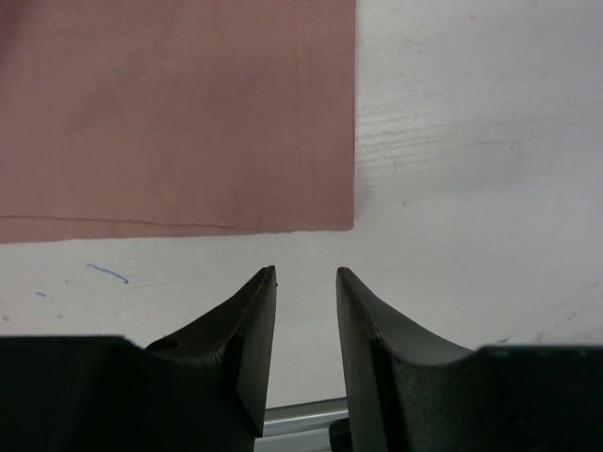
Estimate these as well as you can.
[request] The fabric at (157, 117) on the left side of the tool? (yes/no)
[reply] yes
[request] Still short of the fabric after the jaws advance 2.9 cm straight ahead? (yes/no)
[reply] yes
